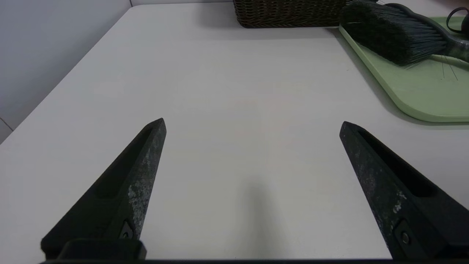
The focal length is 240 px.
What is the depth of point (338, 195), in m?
0.187
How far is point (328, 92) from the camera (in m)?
0.284
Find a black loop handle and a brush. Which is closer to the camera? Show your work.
Black loop handle: at (455, 11), depth: about 42.4 cm
Brush: at (394, 31), depth: about 31.5 cm
Depths: 31.5 < 42.4
Closer: brush
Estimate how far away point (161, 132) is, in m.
0.115
